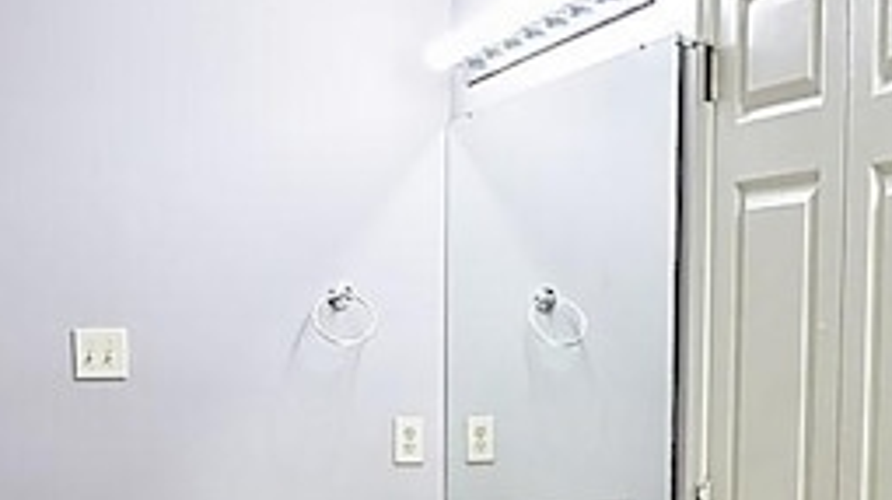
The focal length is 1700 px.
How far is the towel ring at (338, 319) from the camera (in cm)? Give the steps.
Edge pixels: (308, 316), (376, 316)
True size ≈ 17.2 cm
Apparent size = 376 - 308 = 68 px
Distance = focal length × true size / apparent size = 1700 × 17.2 / 68 = 430.0 cm
